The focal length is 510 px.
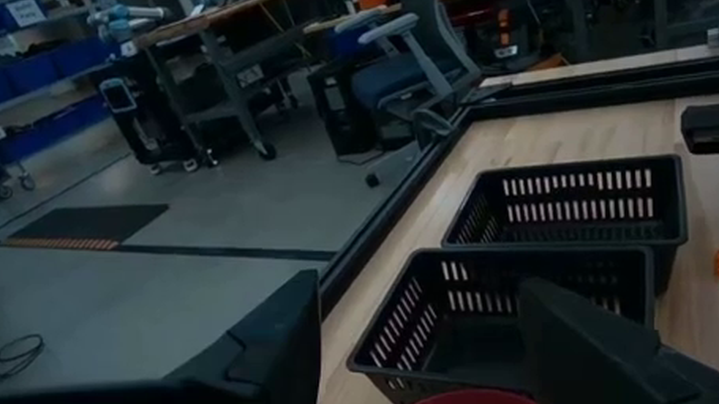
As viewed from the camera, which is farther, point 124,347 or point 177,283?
point 177,283

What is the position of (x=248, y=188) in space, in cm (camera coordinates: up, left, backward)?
(8.2, 67.0, -321.6)

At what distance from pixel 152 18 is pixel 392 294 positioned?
13.699ft

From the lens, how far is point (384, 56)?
8.716 feet

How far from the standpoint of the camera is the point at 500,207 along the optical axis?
429 mm

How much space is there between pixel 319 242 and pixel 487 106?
1.659 m

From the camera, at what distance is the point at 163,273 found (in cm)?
252.8

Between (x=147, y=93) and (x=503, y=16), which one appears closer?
(x=503, y=16)

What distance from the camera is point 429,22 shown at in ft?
6.820

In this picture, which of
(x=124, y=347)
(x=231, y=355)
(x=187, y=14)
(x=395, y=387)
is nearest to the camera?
(x=231, y=355)

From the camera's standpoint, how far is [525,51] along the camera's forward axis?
2254 millimetres

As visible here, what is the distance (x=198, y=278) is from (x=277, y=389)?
243.2cm

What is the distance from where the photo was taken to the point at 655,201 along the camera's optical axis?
365 mm

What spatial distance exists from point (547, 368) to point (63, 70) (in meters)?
5.672

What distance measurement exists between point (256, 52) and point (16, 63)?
255.8 centimetres

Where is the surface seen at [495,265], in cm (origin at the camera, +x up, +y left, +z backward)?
(-4.2, -9.0, -33.2)

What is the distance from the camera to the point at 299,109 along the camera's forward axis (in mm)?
4530

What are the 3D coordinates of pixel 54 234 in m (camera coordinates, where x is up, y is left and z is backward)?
(-0.225, 2.086, -3.687)

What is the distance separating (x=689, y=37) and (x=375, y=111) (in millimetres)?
1448

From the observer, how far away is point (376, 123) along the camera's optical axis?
8.920 ft

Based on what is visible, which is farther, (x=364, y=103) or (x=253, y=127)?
(x=253, y=127)

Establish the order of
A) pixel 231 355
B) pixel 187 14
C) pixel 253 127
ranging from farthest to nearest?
1. pixel 187 14
2. pixel 253 127
3. pixel 231 355

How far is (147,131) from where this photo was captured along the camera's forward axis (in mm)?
4034
